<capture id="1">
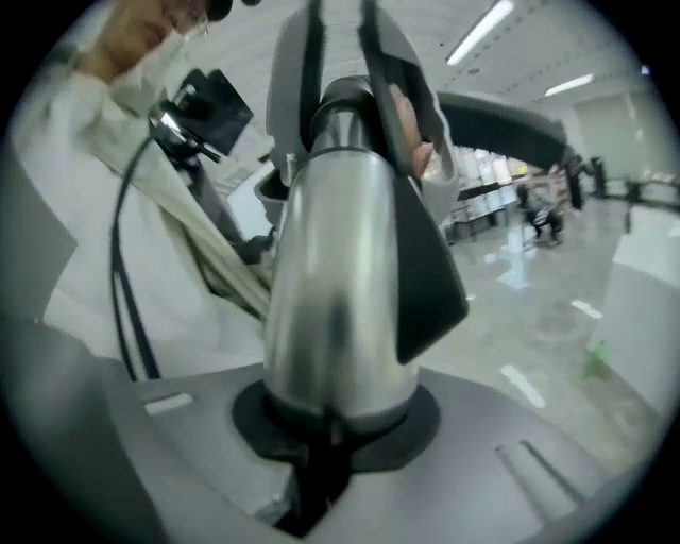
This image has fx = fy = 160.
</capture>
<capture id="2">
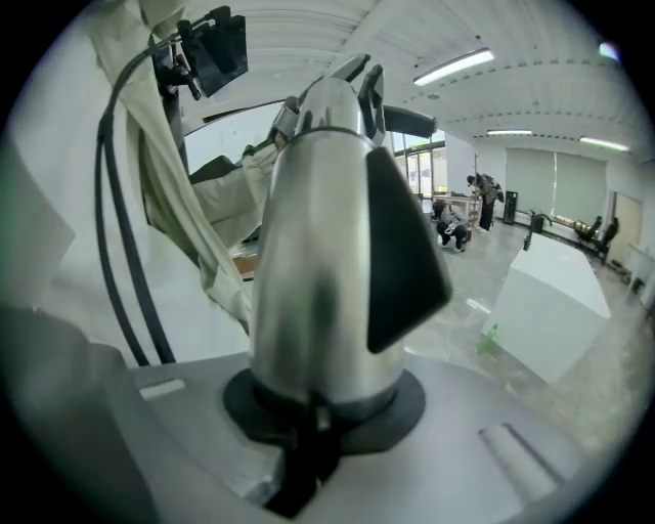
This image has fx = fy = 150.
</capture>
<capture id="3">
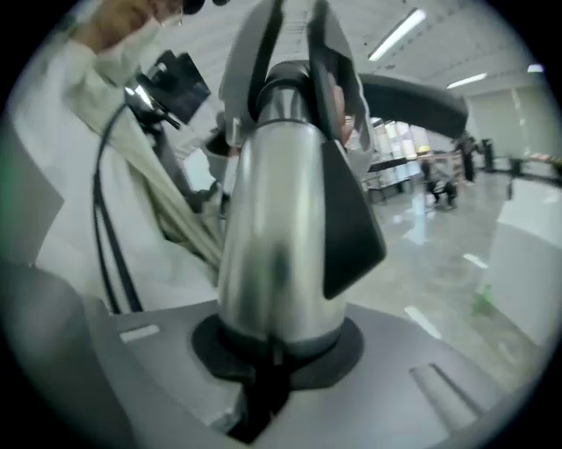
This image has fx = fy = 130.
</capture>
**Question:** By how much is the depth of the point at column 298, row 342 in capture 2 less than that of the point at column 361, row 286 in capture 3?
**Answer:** 3.1 ft

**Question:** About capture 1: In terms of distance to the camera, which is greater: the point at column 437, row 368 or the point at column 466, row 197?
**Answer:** the point at column 466, row 197

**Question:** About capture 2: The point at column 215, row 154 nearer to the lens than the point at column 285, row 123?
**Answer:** no

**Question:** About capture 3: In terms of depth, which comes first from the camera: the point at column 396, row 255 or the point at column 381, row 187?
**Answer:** the point at column 396, row 255

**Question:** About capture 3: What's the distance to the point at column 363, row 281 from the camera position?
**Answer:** 3.4 ft

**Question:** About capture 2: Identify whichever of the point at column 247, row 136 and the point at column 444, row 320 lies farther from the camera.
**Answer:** the point at column 444, row 320

